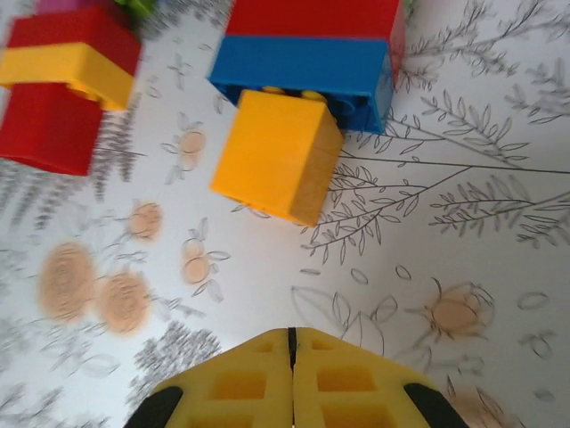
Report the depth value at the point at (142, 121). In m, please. Approx. 0.181 m.
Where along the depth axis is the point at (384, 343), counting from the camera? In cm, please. Approx. 12.2 cm.
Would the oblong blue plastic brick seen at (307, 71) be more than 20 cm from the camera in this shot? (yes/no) No.
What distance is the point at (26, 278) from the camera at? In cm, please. Approx. 19.0 cm.
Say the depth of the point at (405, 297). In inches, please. Approx. 4.8 in.
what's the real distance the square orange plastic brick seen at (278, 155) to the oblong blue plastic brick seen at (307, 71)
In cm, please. Approx. 3.0 cm.
